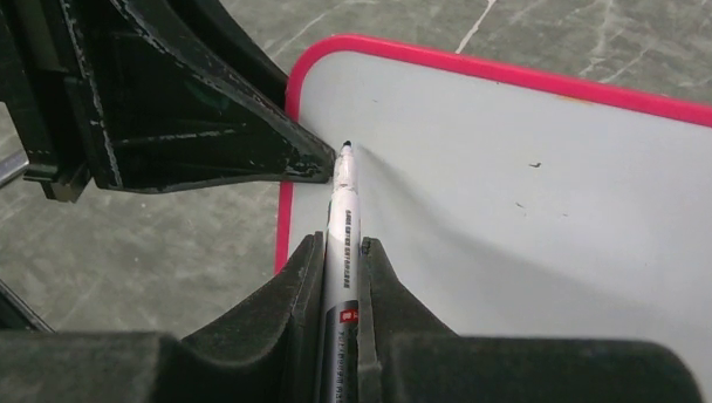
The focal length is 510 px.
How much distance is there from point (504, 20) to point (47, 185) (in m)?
0.347

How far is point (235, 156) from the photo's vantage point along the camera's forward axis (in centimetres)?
19.6

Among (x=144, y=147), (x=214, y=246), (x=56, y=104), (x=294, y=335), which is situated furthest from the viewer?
(x=214, y=246)

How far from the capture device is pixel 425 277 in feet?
0.682

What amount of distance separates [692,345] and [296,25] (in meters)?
0.368

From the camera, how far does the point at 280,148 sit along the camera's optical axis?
0.194 metres

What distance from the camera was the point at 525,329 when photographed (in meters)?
0.200

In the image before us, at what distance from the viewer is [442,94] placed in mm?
184

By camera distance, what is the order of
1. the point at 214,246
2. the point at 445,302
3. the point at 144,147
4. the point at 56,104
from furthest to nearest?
the point at 214,246
the point at 445,302
the point at 144,147
the point at 56,104

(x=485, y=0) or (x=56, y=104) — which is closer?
(x=56, y=104)

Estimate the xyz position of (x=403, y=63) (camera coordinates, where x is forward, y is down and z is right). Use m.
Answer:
(0.184, -0.050, 0.017)

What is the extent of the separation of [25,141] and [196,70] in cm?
6.1

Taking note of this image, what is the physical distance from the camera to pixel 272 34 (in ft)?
1.437

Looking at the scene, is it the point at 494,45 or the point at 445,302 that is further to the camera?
the point at 494,45

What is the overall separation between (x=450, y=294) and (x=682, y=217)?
3.49 inches

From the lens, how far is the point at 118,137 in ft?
0.574

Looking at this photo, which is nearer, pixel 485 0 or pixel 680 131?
pixel 680 131

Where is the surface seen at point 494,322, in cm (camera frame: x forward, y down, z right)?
(20.3, 4.8, 5.5)

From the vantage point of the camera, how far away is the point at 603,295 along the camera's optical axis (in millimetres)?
189

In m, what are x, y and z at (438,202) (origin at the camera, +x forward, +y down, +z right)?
(0.198, 0.000, 0.032)

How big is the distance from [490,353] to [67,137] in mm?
176

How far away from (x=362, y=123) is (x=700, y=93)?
293mm

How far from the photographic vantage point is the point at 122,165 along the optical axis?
0.182 metres
